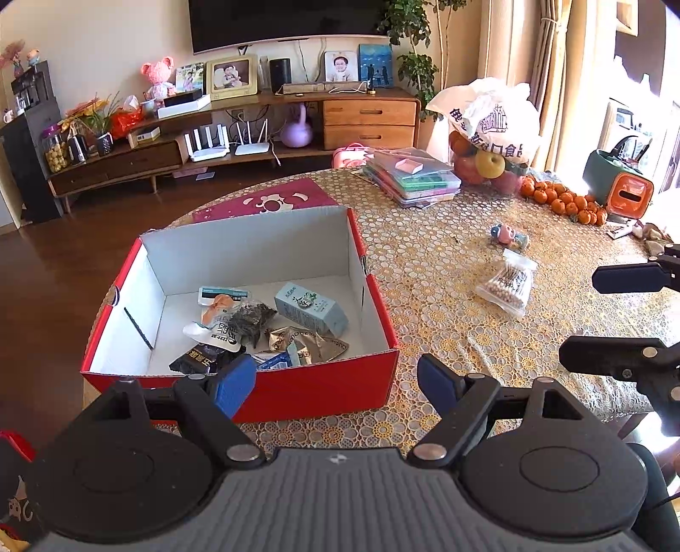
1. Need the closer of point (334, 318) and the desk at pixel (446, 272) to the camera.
Point (334, 318)
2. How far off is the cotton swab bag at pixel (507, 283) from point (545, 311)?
~2.9 in
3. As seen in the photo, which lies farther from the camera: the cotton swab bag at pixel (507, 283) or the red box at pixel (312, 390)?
The cotton swab bag
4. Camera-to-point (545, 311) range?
~15.2 in
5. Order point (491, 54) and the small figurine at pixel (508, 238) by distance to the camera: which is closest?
The small figurine at pixel (508, 238)
